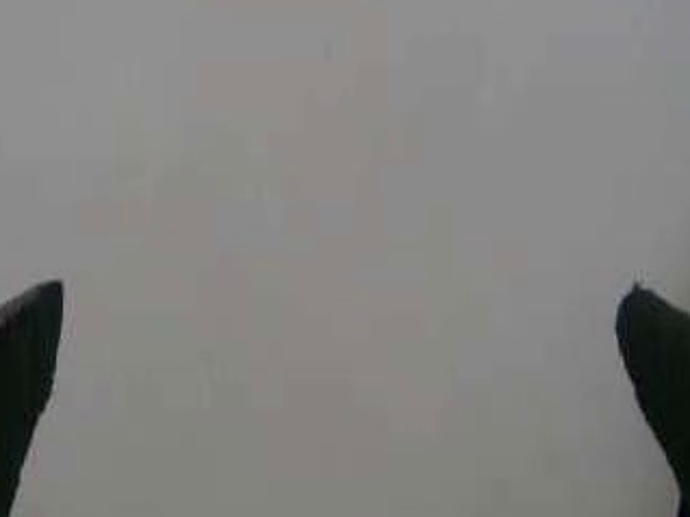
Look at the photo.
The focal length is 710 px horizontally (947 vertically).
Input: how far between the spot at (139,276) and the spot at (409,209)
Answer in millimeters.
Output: 183 mm
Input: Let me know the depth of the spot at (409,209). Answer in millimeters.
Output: 463 mm
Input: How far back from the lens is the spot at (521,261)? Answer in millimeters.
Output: 468 mm
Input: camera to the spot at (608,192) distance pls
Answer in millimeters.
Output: 461 mm
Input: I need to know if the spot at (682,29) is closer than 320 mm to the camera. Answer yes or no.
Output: No
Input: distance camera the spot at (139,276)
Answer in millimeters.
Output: 469 mm
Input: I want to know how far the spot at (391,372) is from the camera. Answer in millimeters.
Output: 478 mm
